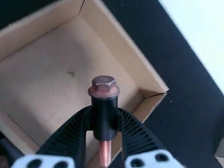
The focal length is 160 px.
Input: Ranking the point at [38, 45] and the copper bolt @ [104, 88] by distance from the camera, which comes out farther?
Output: point at [38, 45]
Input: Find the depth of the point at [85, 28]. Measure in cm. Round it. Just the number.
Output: 22
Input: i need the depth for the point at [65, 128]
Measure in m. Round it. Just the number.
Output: 0.10
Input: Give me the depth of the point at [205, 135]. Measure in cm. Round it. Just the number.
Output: 28
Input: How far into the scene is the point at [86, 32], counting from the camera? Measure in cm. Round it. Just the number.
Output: 22
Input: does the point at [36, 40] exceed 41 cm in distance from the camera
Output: no
